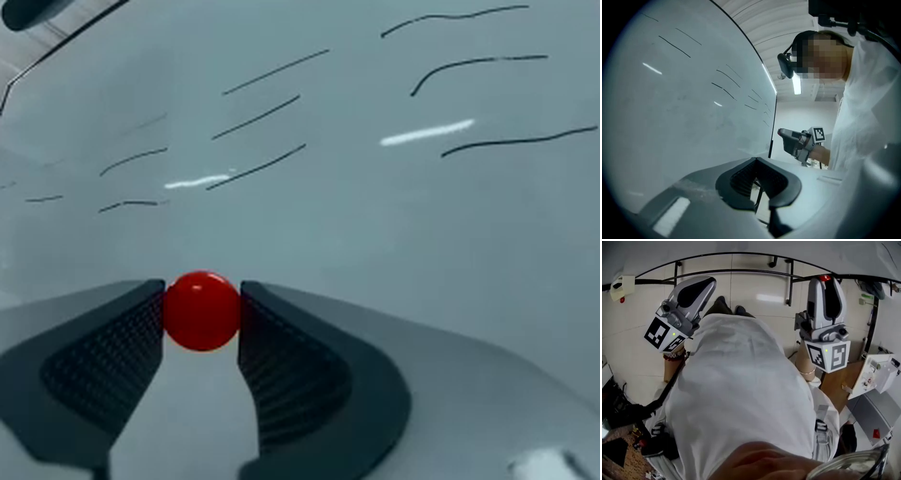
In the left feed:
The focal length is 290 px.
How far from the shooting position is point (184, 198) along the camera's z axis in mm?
304

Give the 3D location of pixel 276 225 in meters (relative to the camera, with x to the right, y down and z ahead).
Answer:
(-0.022, -0.013, 0.279)

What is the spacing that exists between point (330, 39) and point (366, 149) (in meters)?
0.134

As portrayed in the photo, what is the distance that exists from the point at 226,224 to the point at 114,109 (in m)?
0.275

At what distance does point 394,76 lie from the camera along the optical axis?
0.854 ft

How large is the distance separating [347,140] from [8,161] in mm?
720

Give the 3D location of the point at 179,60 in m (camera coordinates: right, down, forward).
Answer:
(-0.158, -0.246, 0.325)

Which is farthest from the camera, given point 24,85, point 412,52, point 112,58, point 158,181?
point 24,85

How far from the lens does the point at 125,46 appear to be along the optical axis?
35.7 centimetres

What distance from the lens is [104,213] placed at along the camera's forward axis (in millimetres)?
332

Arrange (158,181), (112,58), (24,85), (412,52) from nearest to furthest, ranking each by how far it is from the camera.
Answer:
(412,52), (158,181), (112,58), (24,85)

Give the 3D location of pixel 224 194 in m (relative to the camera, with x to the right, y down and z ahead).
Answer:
(-0.077, -0.045, 0.294)

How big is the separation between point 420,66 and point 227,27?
0.248 metres

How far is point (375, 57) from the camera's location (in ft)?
0.869

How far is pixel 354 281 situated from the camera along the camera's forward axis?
0.854ft

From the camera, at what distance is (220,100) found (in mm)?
303

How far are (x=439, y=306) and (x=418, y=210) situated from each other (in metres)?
0.077

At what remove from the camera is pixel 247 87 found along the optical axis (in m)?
0.296

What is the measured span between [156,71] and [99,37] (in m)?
0.254

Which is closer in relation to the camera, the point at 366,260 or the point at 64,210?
the point at 366,260

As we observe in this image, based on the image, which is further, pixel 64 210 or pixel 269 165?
pixel 64 210

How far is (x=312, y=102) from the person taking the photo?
10.94 inches
